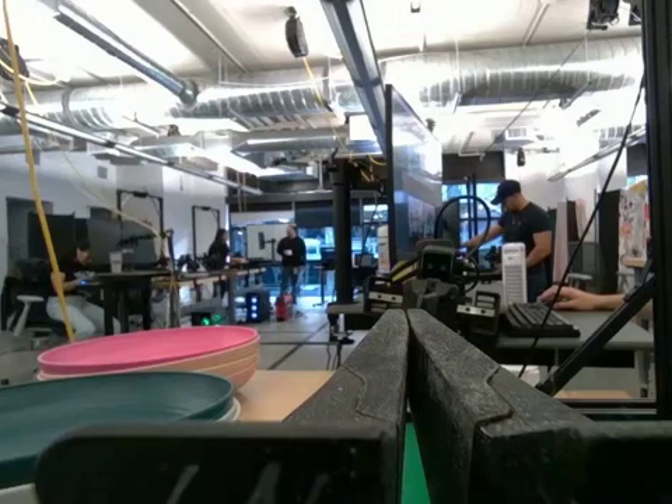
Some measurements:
What distance is the spot at pixel (205, 42) from the camera at (feet)? Tell me briefly. Its depth is about 12.7 feet.
How far apart, point to point, are the spot at pixel (205, 42) and the spot at pixel (452, 31) (feet)? Tell me briefly. It comes to 6.8 feet.
Depth ordering question: the spot at pixel (452, 31) in front of the spot at pixel (242, 363) relative to the camera? Answer yes or no. No
At what distance from the camera does the spot at pixel (318, 153) appear (feet)? Tell me briefly. Looks like 18.4 feet.
